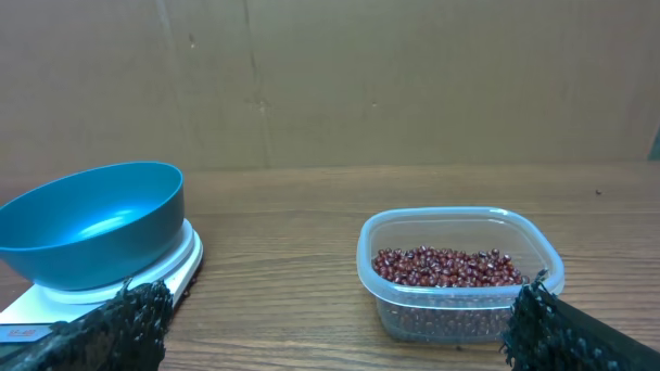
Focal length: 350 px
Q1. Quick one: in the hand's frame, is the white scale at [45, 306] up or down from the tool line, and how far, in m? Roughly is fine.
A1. Move 0.18 m down.

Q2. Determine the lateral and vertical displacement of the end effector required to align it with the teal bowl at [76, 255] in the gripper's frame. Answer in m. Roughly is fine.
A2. Go 0.22 m left and 0.11 m down.

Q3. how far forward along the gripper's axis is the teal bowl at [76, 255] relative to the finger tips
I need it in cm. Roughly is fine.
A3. Around 16 cm forward.

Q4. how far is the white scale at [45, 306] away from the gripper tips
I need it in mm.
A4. About 371 mm.

